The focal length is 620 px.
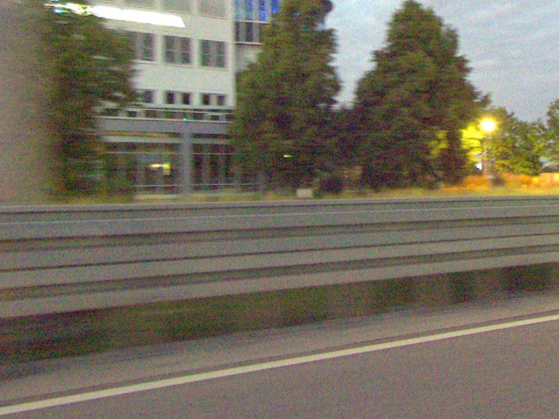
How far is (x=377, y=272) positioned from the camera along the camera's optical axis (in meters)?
5.77

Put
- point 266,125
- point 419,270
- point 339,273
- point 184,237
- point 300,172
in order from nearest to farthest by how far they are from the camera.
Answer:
point 184,237, point 339,273, point 419,270, point 266,125, point 300,172

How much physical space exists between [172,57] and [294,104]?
12.4 meters

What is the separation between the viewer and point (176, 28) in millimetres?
43765

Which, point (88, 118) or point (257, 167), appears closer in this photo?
point (88, 118)

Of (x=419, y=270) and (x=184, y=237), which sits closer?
(x=184, y=237)

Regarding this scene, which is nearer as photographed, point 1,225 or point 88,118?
point 1,225

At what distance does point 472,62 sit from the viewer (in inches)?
1511

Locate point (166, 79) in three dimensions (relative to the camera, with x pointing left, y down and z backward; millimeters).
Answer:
(7612, -8621, -43606)

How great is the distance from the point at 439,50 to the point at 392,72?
6.30 metres

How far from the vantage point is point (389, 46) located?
119 feet

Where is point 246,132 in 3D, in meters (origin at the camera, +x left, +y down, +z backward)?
(1.83, -4.29, -36.28)

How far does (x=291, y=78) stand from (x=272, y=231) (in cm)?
2992

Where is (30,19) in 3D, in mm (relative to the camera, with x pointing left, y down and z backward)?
(2057, -1526, -5398)

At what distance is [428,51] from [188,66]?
1697cm

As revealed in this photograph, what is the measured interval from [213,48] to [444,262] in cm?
4125

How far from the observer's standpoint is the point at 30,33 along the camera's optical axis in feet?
17.7

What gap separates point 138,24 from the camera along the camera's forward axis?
4261 centimetres

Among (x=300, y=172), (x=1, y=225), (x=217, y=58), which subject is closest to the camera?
(x=1, y=225)

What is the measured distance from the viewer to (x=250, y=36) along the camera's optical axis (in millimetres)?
46657

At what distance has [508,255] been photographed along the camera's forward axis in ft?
21.3

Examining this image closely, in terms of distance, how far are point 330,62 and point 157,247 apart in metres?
31.3

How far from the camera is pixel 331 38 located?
122 feet
